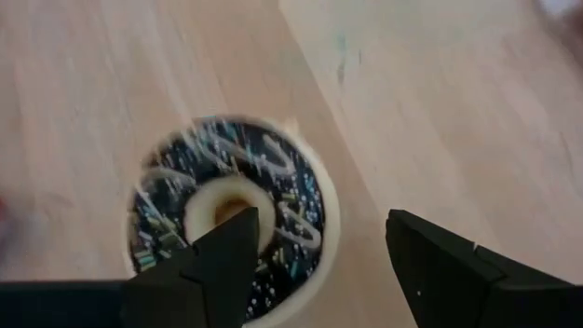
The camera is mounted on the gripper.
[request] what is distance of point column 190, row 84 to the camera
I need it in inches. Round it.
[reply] 6 in
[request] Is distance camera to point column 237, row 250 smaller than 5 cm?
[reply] no
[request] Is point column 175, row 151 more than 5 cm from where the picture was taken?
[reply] yes
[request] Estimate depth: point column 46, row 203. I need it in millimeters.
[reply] 131 mm
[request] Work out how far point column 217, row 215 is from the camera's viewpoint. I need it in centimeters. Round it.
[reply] 12 cm
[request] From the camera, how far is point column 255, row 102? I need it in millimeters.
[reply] 151 mm
